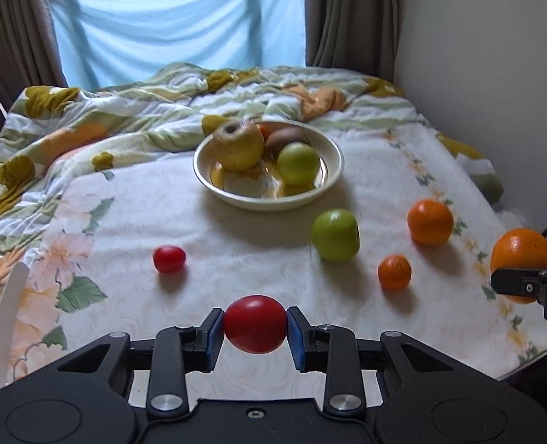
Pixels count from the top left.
<question>How much extra distance from the camera does the medium orange at (429, 222) have compared with the red tomato at (255, 323) (inches)? Tell me briefly.</question>
<answer>Approximately 7.0 inches.</answer>
<question>what depth is the floral cloth at (215, 256) at
I need it in inches. Tell me briefly.</question>
<answer>Approximately 12.5 inches.</answer>
<question>What is the depth value of the green apple at (297, 163) (inches)? Tell me briefly.</question>
<answer>14.1 inches, roughly.</answer>
<question>What is the range offset of the rumpled quilt at (93, 126) behind the yellow apple at (237, 148) (inches)? Tell me briefly.</question>
<answer>Roughly 17.4 inches.</answer>
<question>So how far is the green apple at (297, 163) from the medium orange at (429, 222) (inches)? Tell me briefly.</question>
<answer>Somewhere around 6.6 inches.</answer>
<question>What's the depth to the cream bowl at (327, 183) (inches)? Answer in a sentence.</question>
<answer>Its depth is about 13.8 inches.</answer>
